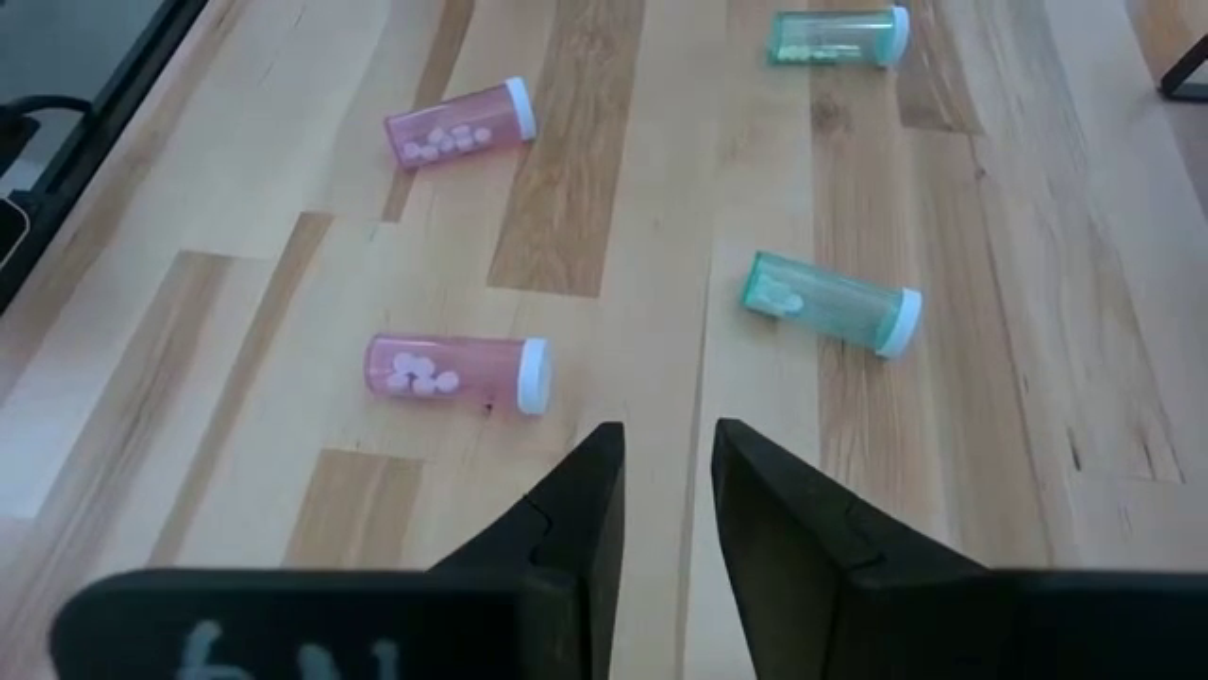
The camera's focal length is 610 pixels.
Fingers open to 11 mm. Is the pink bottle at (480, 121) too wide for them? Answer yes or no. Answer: yes
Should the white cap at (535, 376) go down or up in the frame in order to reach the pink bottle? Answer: up
